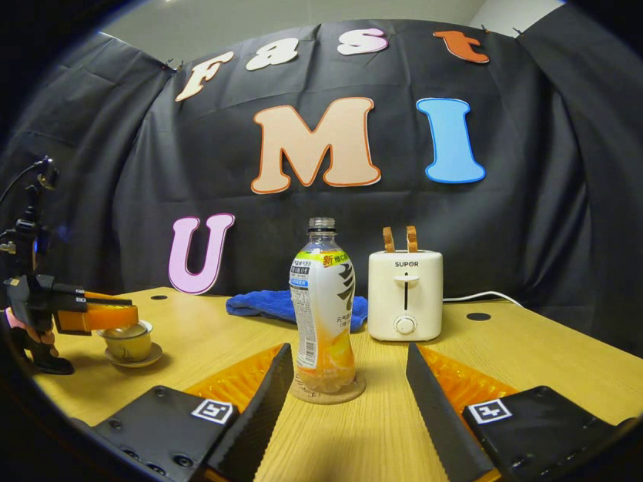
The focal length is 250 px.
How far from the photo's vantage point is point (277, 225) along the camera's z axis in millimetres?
741

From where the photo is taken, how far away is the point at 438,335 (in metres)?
0.358

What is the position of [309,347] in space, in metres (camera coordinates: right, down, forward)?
(-0.015, 0.119, 0.224)

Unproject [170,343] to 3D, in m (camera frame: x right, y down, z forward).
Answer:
(-0.282, 0.206, 0.352)

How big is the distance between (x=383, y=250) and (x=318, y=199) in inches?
9.70

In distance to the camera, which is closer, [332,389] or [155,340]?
[332,389]

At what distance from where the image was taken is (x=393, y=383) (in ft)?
0.823

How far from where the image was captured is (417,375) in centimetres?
11.3

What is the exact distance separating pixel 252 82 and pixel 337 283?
39.90 inches

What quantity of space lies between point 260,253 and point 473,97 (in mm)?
878

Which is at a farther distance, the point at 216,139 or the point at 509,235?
the point at 216,139

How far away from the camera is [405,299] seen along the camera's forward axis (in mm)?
365

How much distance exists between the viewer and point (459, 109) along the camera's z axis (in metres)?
0.550

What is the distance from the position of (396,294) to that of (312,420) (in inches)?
9.93

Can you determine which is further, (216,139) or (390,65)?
(216,139)

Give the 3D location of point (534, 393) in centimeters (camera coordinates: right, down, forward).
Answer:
(8.0, 7.0, 5.0)

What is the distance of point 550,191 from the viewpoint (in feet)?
1.441

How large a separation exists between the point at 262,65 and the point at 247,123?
1.231 feet

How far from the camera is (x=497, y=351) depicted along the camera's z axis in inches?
10.78

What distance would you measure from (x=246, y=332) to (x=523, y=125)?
943 mm

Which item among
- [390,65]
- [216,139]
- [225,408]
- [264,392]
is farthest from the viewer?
[216,139]

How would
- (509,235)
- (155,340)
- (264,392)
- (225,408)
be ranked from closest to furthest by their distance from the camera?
(225,408), (264,392), (155,340), (509,235)

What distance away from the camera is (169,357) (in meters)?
0.299
